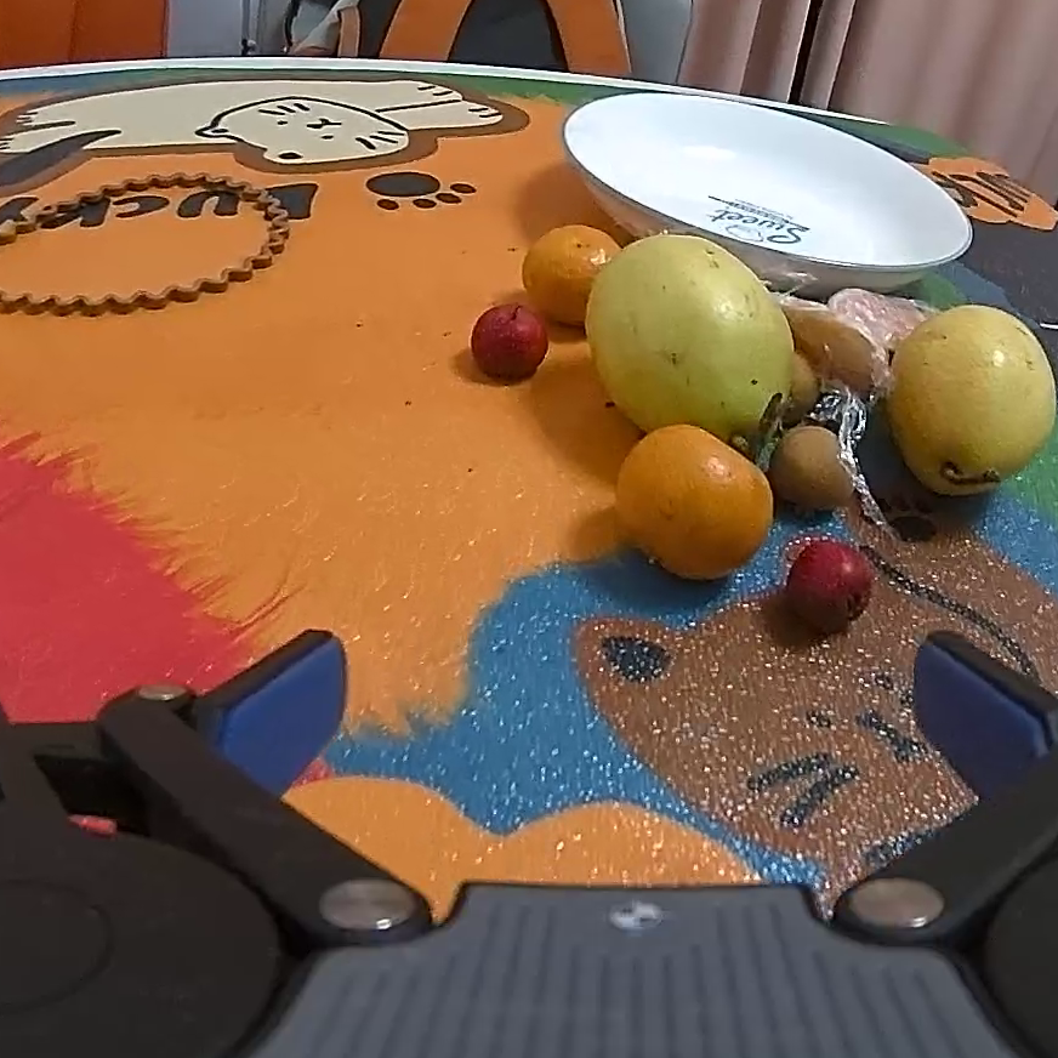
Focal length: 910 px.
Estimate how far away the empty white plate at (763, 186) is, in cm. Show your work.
Physical span ≈ 19.7 cm
Edge pixels: (567, 119), (949, 262)
Span in pixels = sqrt((949 - 567)^2 + (262 - 119)^2) = 408 px
Distance = focal length * physical span / span in pixels = 910 * 19.7 / 408 = 43.9 cm
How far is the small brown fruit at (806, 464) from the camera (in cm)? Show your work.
Physical span ≈ 2.8 cm
Edge pixels: (791, 427), (825, 512)
Span in pixels = sqrt((825 - 791)^2 + (512 - 427)^2) = 92 px
Distance = focal length * physical span / span in pixels = 910 * 2.8 / 92 = 27.7 cm
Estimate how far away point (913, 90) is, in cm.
181.7
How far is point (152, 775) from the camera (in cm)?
7.3
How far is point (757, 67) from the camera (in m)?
1.725
